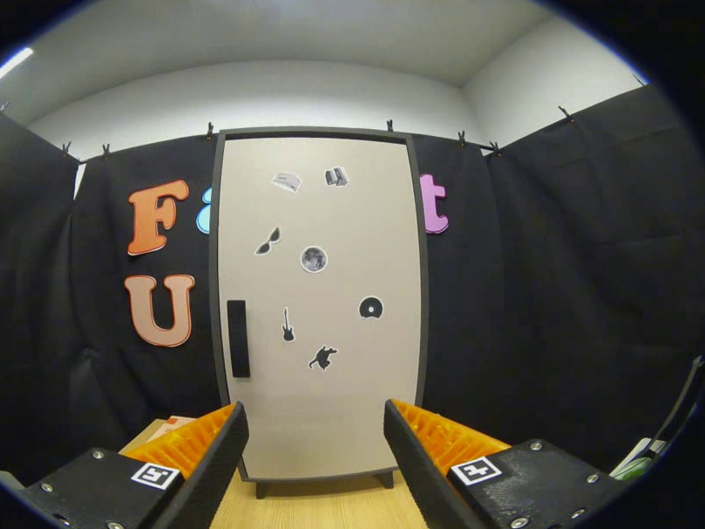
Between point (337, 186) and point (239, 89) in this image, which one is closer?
point (337, 186)

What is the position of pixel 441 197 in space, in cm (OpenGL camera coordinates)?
(43.3, 37.4, -130.5)

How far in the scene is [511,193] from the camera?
110.1 cm

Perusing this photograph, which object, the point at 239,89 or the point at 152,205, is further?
the point at 239,89

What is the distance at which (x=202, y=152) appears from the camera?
1.04m

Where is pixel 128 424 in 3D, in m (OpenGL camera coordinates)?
(-0.968, -0.799, -0.765)

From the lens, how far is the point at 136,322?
89.0cm

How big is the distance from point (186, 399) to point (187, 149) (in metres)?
1.26

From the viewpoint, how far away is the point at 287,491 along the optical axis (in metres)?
0.45

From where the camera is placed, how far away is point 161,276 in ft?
3.09

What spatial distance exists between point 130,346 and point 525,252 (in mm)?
1704

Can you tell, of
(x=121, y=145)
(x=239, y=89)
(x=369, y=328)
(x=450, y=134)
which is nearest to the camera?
(x=369, y=328)

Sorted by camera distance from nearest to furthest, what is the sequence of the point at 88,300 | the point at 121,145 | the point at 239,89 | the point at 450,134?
the point at 88,300 → the point at 121,145 → the point at 239,89 → the point at 450,134

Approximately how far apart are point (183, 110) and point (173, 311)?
4.158ft

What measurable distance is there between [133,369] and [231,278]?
969 mm

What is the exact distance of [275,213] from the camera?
17.27 inches

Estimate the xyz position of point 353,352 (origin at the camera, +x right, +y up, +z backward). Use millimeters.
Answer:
(4, -164, -445)

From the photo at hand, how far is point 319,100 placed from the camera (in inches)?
55.43

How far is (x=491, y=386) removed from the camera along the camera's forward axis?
1.08 m

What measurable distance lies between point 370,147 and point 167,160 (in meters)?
1.03

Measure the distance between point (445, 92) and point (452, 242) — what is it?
1.40 metres

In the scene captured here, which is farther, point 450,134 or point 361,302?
point 450,134

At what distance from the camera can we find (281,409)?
1.348 ft
